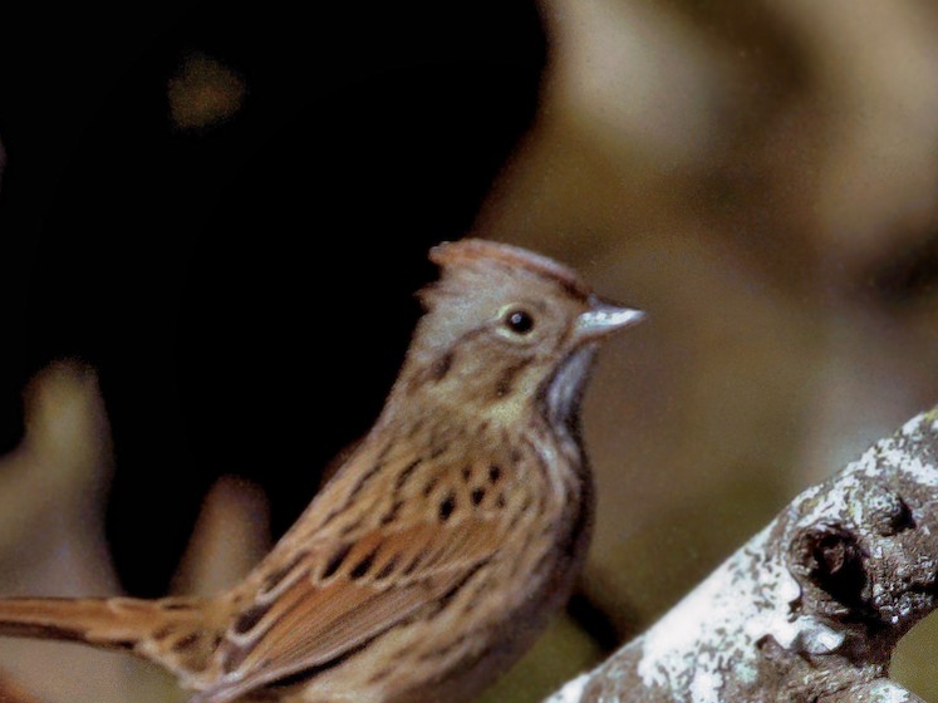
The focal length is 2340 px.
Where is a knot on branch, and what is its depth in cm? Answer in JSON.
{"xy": [844, 558], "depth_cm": 33.0}
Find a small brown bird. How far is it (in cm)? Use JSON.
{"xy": [391, 535], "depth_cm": 39.9}
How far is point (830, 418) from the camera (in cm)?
38.3
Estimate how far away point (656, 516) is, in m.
0.395
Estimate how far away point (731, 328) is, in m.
0.387
